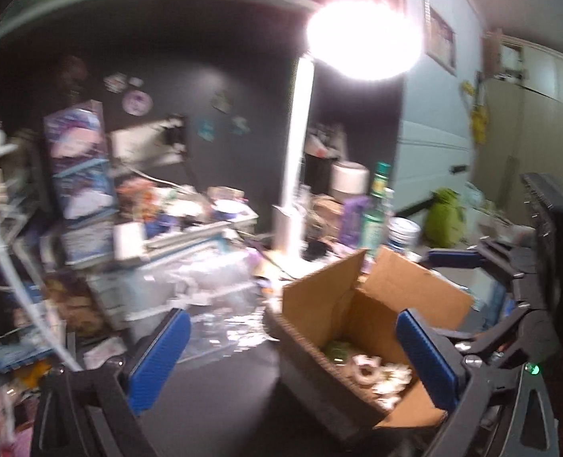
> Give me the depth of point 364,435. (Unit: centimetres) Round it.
Depth: 16 cm.
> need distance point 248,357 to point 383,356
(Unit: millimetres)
roughly 209 mm
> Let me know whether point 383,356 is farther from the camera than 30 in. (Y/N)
N
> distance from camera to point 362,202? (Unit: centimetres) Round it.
59 cm, roughly.
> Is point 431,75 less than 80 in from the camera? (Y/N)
Y
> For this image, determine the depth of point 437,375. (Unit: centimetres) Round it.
Roughly 6 cm.
